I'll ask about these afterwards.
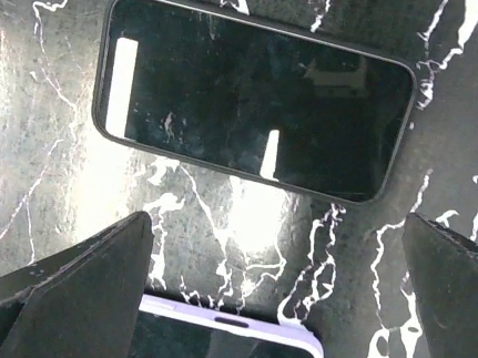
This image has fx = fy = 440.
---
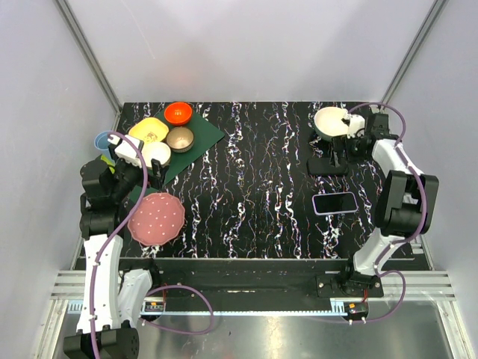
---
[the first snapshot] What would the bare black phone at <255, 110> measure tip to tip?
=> around 15.0 cm
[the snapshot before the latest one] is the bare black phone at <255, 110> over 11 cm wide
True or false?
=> false
